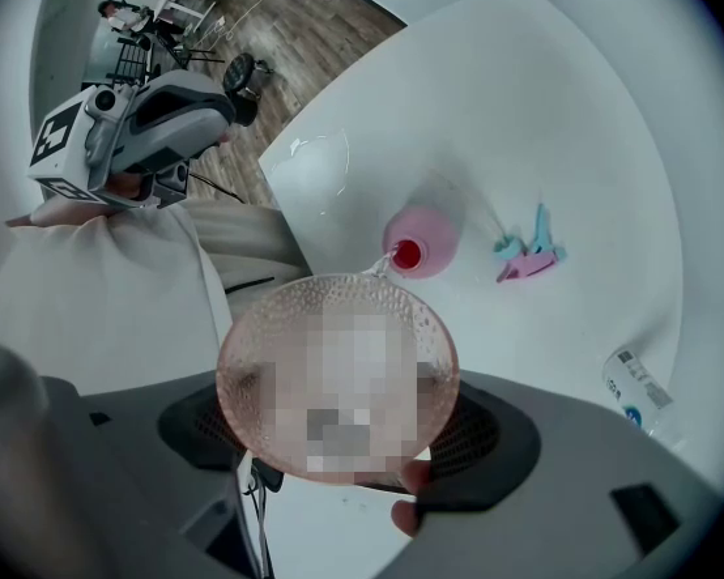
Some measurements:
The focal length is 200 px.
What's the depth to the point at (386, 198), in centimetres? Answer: Roughly 26.1cm from the viewpoint.
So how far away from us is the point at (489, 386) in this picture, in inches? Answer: Close to 2.7in.
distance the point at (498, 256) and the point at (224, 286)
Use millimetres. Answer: About 360mm apart.
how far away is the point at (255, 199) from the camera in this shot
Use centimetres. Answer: 132.5cm or so.
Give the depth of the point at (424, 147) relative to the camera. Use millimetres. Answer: It's 219mm away.
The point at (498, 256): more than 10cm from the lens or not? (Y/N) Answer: Y
